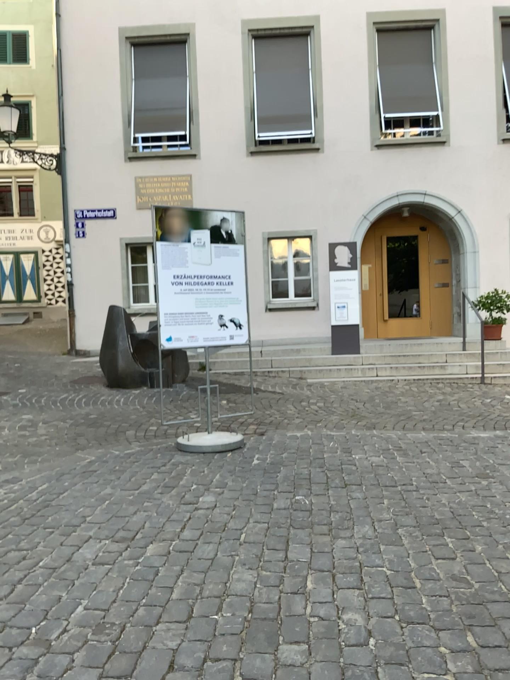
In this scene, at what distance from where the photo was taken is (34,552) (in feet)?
9.30

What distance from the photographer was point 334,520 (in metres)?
3.19

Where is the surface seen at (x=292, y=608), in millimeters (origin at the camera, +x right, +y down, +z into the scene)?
(154, 1110, 2295)

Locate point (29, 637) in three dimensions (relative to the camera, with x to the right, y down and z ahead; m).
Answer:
(-0.85, 1.15, 2.14)

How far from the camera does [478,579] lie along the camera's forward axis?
8.24 ft

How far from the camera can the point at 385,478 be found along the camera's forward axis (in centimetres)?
394

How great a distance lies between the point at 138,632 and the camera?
217cm

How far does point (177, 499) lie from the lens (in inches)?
141

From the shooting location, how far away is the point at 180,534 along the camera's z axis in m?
3.04

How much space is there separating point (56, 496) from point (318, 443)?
2.20 m

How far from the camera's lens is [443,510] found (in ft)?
10.9

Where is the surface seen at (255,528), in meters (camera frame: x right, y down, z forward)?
(0.01, 1.06, 3.10)

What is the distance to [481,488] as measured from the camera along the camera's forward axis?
144 inches

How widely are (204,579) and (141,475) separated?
1650mm

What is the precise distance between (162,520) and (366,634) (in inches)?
57.3
